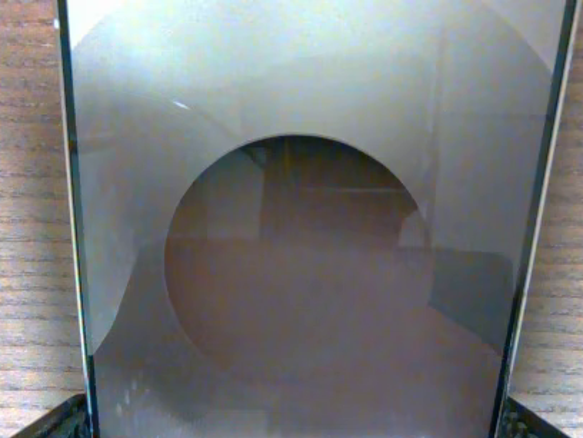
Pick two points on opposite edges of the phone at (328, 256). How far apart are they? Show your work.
Real size: about 8.4 cm
Endpoints: (76, 256), (532, 256)
Size in the image = 532 - 76 = 456 px
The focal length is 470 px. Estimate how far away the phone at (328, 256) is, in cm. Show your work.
Depth = focal length * real size / size in the image = 470 * 8.4 / 456 = 8.7 cm
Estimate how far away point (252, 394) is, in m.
0.092
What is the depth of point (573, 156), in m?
0.081
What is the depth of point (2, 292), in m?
0.090
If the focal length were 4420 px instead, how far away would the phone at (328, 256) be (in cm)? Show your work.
Depth = focal length * real size / size in the image = 4420 * 8.4 / 456 = 81.4 cm
